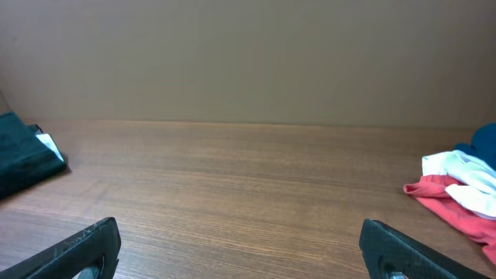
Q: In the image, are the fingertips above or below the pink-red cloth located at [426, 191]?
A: below
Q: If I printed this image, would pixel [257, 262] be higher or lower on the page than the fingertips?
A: lower
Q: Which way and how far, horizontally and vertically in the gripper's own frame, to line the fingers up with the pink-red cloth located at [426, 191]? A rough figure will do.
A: 25 centimetres right and 14 centimetres down
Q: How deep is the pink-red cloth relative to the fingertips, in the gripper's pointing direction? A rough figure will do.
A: 22 centimetres
